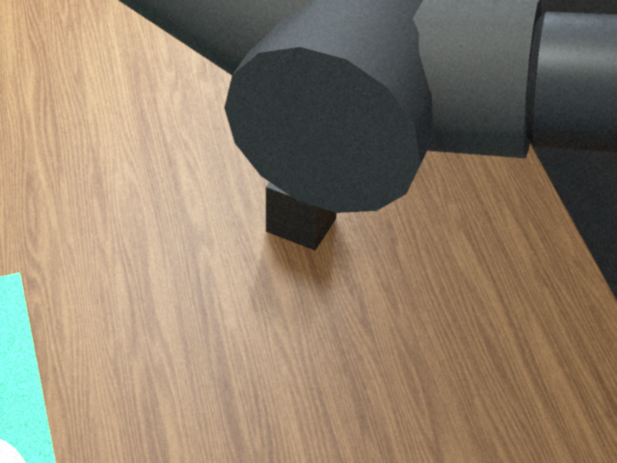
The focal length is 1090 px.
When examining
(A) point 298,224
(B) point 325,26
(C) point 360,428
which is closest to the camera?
(B) point 325,26

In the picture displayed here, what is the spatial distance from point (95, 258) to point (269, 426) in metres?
0.189

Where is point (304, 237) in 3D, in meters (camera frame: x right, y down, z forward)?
(-0.003, 0.005, 0.792)

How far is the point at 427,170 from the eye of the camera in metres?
0.858

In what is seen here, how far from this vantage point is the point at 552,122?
16.08 inches

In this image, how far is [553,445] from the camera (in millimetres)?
692

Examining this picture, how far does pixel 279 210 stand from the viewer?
2.574 feet

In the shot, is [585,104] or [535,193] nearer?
[585,104]

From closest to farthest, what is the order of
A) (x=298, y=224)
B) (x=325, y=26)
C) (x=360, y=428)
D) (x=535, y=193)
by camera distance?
(x=325, y=26) < (x=360, y=428) < (x=298, y=224) < (x=535, y=193)

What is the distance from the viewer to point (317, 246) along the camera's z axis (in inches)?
31.42

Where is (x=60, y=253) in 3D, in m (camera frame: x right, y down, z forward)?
(-0.179, 0.016, 0.789)

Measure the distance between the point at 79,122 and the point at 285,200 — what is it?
212 millimetres

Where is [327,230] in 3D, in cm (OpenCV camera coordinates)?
(1.4, -0.1, 80.7)

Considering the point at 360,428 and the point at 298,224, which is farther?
the point at 298,224

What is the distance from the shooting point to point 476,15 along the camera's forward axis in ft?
1.347

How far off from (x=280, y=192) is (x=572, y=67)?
1.281 ft

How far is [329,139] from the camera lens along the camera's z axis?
0.418 m

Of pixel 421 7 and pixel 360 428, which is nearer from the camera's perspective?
pixel 421 7

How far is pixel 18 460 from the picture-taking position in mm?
617

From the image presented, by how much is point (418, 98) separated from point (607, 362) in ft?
1.299

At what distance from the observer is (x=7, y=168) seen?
84.6cm

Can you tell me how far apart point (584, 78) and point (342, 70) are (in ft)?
0.291

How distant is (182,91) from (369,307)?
0.271m
